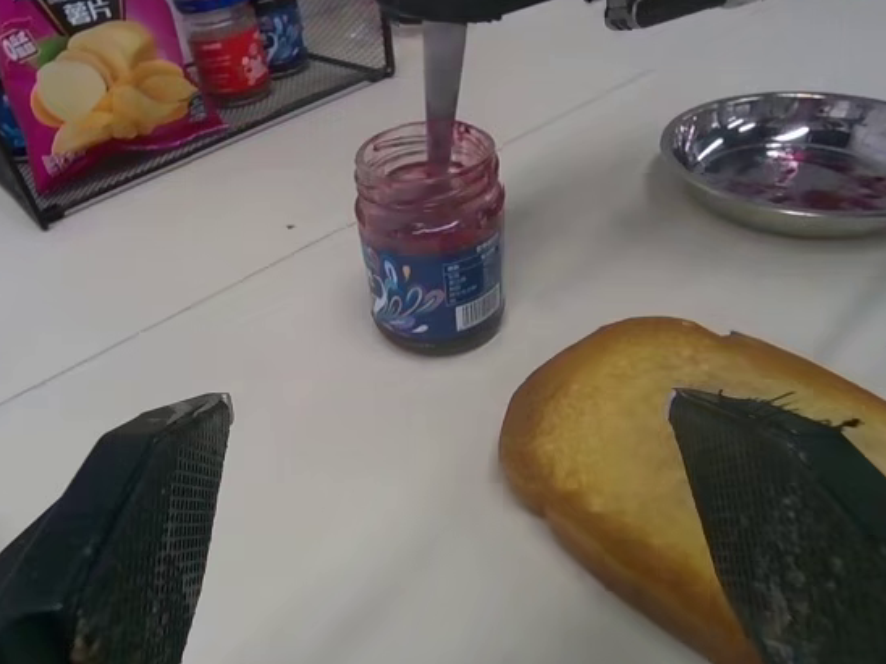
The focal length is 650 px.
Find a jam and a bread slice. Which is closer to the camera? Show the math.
Jam: at (429, 220), depth: about 22.6 cm
Bread slice: at (590, 459), depth: about 19.8 cm
Depths: 19.8 < 22.6
Closer: bread slice
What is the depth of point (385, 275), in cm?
24.8
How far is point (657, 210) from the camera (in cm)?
33.5
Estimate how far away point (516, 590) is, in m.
0.191
